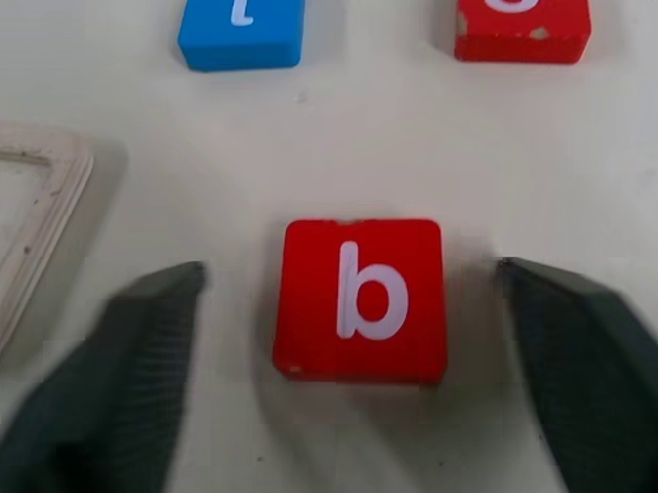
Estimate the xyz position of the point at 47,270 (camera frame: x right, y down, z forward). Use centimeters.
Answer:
(-6.4, 0.5, 11.7)

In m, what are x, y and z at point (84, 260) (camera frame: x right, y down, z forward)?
(-0.056, 0.003, 0.117)

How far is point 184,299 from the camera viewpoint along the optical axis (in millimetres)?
90

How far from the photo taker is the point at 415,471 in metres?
0.09

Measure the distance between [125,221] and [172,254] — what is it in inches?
0.62

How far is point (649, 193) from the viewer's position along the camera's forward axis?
0.11 m

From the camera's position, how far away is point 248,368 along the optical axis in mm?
104

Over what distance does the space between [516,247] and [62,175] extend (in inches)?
4.26

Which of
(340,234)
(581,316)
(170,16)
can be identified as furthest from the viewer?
(170,16)

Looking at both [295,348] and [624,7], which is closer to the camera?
[295,348]

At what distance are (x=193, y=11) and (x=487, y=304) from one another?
107 mm

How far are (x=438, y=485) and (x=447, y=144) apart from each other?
7.3 centimetres

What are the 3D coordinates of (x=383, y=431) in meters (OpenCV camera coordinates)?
(0.010, 0.035, 0.098)

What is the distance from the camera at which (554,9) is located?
4.89 inches

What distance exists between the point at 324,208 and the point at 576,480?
0.07 meters

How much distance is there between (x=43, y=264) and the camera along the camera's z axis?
0.12 metres

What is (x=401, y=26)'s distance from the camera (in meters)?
0.14

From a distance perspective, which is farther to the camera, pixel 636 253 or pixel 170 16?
pixel 170 16

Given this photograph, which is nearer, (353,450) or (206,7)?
(353,450)

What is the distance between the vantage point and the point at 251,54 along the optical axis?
0.13 meters

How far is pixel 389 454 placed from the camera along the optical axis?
96 millimetres

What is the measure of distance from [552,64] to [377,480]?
0.10 meters

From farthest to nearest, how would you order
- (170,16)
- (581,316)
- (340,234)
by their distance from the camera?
(170,16) > (340,234) > (581,316)
